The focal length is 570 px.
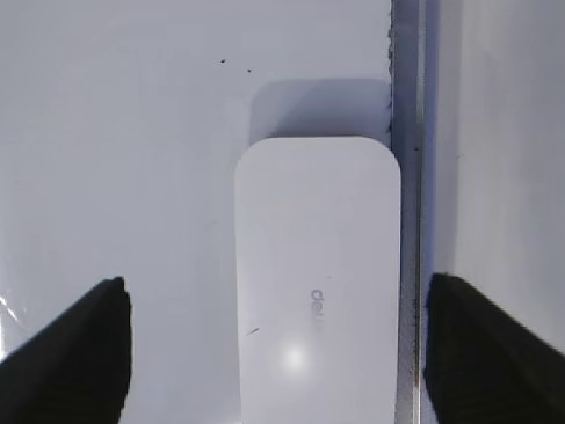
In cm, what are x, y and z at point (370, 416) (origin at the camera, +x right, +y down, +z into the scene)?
(3.6, 8.4, 23.7)

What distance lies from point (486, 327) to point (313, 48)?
0.522 ft

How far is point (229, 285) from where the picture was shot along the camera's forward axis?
25.7 cm

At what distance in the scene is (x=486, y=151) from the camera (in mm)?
236

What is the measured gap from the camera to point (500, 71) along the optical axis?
22.8 cm

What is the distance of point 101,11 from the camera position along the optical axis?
230 millimetres

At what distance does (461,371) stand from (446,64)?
0.518ft

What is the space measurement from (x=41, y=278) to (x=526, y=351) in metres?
0.229

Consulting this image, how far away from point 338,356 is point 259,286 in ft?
0.141

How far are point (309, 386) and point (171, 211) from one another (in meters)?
0.095

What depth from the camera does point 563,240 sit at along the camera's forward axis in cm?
24.4

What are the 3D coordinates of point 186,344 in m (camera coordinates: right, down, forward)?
(-0.045, 0.061, 0.266)

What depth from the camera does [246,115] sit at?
236 millimetres

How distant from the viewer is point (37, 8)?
0.231 m

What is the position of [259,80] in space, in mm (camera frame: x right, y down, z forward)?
(-10, -54, 232)

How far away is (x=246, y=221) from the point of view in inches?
8.86

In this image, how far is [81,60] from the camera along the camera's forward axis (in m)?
0.236

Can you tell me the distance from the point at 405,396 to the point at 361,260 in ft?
0.266
